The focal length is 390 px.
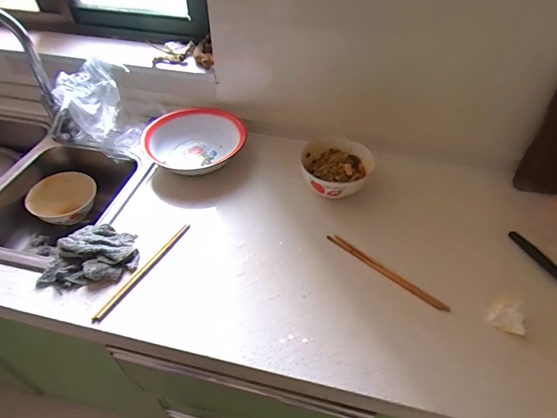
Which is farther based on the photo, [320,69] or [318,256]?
[320,69]

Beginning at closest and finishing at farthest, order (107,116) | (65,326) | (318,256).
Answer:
(65,326)
(318,256)
(107,116)

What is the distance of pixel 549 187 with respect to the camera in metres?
0.81

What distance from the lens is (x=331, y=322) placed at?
64.2cm

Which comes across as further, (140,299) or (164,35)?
(164,35)

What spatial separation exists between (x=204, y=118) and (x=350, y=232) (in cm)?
48.1

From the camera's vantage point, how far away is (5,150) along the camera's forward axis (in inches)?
39.69

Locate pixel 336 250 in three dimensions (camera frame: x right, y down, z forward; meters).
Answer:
(0.111, 0.080, 0.741)

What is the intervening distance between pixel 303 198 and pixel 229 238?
17.6 cm

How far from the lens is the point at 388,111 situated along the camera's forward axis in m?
1.12

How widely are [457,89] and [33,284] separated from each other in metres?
1.14

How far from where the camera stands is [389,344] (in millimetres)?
623

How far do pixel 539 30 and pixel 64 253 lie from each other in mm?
1306

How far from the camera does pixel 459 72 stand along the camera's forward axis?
3.615 ft

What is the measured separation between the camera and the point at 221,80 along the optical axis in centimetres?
96.3

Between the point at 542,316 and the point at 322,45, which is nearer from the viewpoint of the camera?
the point at 542,316

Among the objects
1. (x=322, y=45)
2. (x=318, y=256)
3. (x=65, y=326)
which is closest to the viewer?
(x=65, y=326)

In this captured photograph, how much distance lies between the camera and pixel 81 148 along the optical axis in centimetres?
93.5

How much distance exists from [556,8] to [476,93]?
0.29 meters

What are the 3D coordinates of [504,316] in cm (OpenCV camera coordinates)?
(36.9, 17.6, 63.1)

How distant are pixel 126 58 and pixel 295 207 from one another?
57.2cm

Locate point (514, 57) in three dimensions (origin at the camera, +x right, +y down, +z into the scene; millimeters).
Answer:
(663, -425, 1088)

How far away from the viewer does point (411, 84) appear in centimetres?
111.2
